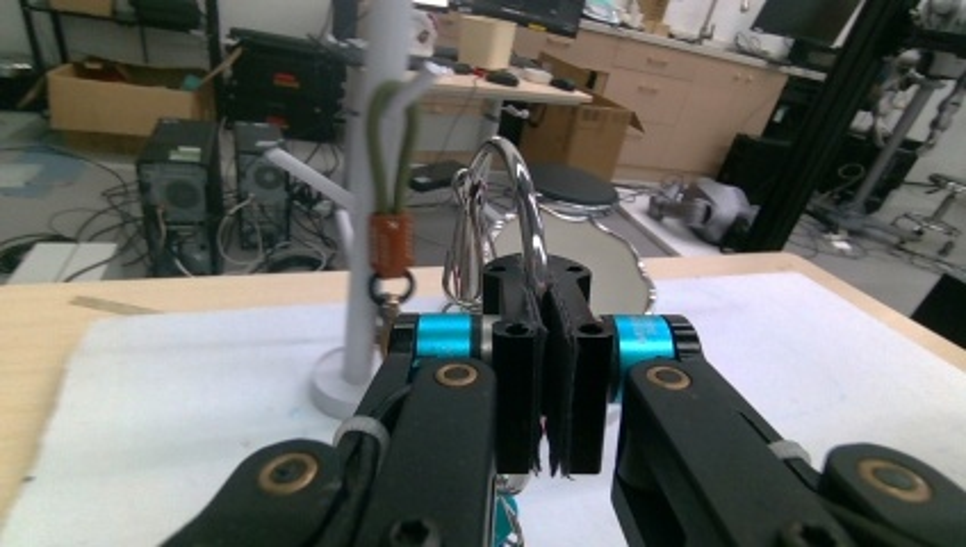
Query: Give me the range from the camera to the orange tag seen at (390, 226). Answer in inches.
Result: 10.1 inches
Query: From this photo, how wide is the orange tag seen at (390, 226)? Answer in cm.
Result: 2.2 centimetres
